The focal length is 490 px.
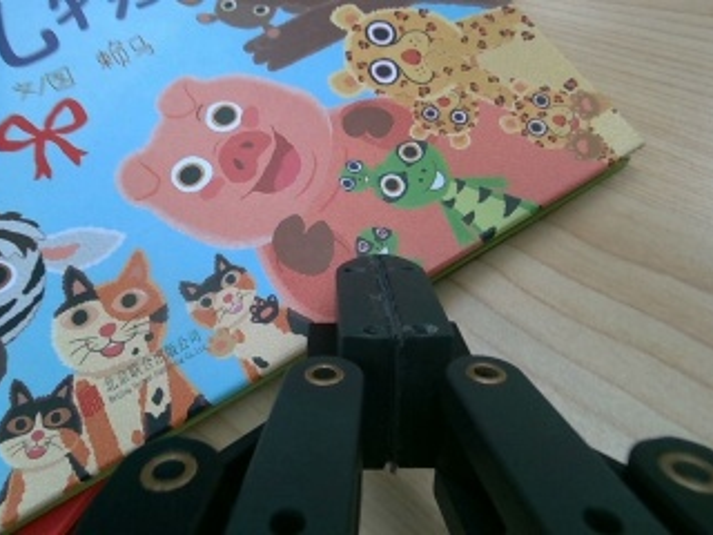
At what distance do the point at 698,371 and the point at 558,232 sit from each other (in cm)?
4.3

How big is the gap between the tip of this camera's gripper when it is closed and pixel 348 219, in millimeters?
21

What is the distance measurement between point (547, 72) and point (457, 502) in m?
0.126

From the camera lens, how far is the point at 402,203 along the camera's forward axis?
11.8cm

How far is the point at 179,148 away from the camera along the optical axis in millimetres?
139

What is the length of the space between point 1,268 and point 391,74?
0.400 feet

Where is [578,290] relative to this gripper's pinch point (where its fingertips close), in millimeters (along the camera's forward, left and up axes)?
(5, -49, 3)

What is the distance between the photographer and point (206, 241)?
11.5 cm

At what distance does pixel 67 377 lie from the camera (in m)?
0.094

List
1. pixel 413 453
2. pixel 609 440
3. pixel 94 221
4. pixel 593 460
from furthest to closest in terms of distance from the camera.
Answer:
pixel 94 221 > pixel 609 440 > pixel 413 453 > pixel 593 460

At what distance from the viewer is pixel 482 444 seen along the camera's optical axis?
59mm

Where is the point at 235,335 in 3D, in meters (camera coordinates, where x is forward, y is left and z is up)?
(0.098, 0.025, -0.014)

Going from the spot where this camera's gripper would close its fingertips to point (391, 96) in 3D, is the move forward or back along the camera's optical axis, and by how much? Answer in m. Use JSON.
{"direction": "forward", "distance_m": 0.033}

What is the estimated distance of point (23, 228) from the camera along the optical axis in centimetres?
12.7

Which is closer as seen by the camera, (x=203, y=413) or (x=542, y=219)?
(x=203, y=413)

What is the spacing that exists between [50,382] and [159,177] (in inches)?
2.47

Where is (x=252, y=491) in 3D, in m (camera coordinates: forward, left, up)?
(0.050, 0.011, -0.024)

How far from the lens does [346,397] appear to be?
0.217 feet

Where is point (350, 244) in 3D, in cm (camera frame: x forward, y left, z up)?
(11.1, 0.1, 0.5)

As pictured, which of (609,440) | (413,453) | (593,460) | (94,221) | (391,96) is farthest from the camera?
(391,96)

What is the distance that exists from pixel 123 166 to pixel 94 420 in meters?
0.078

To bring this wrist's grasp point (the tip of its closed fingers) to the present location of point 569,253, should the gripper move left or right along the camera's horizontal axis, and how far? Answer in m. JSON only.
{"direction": "right", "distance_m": 0.050}

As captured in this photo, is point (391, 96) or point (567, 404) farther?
point (391, 96)

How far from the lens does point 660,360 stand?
0.348 feet

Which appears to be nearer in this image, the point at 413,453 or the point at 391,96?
the point at 413,453

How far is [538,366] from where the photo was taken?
0.361 feet

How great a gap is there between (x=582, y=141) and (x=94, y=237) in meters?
0.129
